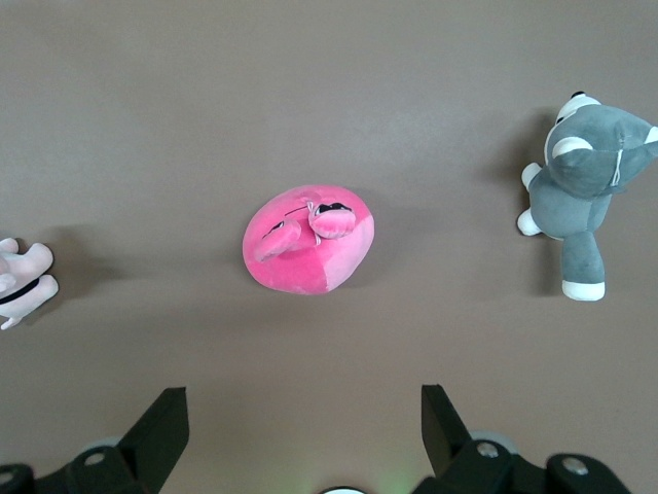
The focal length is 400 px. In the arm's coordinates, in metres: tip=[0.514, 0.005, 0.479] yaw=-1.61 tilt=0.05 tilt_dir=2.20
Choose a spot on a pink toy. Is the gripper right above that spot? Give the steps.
Pink toy: pixel (306, 241)
Spot straight below the gripper: (330, 256)
Gap right in the image: about -0.027 m
Gap up in the image: about 0.023 m
Image right, in the arm's axes = (cos(yaw), sin(yaw)) = (cos(-1.61), sin(-1.61)) = (-0.039, -0.999)
Image up, in the arm's axes = (-sin(yaw), cos(yaw)) = (0.999, -0.039)
Move = gap right * image right + gap up * image up = -0.027 * (-0.039, -0.999) + 0.023 * (0.999, -0.039) = (0.024, 0.026) m
New position = tip + move = (0.514, 0.005) + (0.024, 0.026) = (0.538, 0.031) m
Length of the move = sqrt(0.024^2 + 0.026^2) = 0.035 m
Lined up (within 0.02 m)? 0.035 >= 0.02, so no
